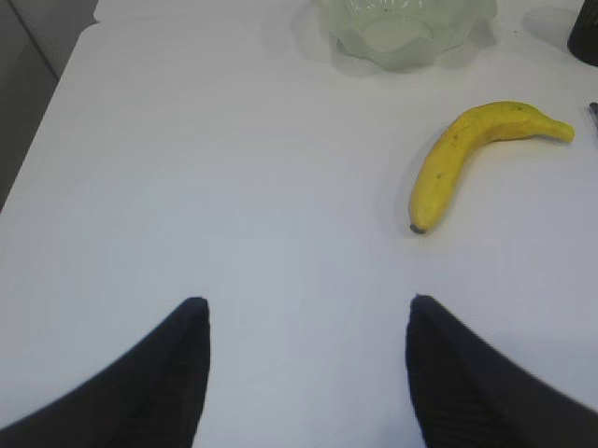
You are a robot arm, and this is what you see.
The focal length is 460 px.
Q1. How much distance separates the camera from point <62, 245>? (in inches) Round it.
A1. The camera is 17 inches from point <62, 245>.

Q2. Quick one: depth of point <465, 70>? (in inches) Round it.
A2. Around 21 inches.

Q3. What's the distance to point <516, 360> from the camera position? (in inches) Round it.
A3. The depth is 13 inches.

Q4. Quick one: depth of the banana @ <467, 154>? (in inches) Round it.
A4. 17 inches from the camera.

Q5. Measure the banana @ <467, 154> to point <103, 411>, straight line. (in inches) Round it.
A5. They're about 16 inches apart.

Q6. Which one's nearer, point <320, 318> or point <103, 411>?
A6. Looks like point <103, 411>.

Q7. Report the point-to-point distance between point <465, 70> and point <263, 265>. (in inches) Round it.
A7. It's about 13 inches.

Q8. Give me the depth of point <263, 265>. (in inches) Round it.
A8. The depth is 16 inches.

